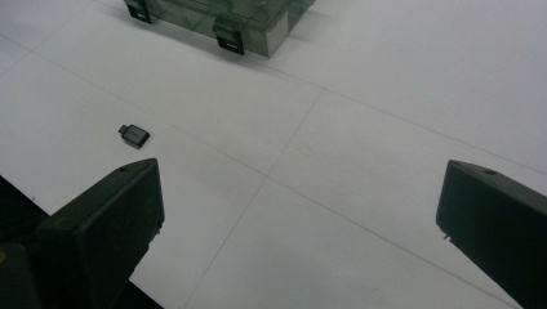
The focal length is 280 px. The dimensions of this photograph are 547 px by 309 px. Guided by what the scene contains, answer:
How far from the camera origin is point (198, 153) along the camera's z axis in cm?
22.7

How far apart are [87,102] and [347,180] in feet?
0.811

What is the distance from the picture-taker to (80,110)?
26.0 cm

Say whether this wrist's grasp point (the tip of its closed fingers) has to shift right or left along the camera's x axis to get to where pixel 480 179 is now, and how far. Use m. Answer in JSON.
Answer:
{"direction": "right", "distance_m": 0.048}

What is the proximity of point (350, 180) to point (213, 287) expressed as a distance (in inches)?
4.67

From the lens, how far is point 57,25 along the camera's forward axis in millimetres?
319

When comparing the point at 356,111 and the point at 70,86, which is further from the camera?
the point at 70,86

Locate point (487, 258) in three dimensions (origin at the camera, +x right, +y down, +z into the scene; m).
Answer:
(0.059, 0.029, 0.077)

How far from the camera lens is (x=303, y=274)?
0.180 meters

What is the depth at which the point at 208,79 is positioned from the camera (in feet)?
0.854

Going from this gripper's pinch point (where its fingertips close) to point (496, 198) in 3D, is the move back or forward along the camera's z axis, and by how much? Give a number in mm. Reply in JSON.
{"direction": "back", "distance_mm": 40}

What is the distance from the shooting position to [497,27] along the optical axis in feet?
0.835

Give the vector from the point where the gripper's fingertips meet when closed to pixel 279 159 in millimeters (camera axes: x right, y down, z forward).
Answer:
(-4, -3, 105)

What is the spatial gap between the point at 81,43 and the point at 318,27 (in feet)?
0.829

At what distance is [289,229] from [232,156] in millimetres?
72

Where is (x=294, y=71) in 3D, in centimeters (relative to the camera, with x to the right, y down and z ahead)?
(2.0, -7.5, 25.4)

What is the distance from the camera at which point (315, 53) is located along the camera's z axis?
26.1 centimetres

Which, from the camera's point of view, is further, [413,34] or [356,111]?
[413,34]

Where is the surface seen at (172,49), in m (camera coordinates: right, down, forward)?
(-0.102, -0.106, 0.283)

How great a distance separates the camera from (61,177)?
0.755ft

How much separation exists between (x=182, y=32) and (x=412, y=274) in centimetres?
29.6

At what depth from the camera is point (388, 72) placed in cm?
24.3

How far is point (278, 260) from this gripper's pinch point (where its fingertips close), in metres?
0.097

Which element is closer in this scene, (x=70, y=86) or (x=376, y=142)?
(x=376, y=142)

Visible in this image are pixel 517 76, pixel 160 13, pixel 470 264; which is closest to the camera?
pixel 470 264

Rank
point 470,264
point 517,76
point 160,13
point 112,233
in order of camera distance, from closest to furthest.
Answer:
point 112,233
point 470,264
point 517,76
point 160,13

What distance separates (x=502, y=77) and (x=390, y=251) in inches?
6.99
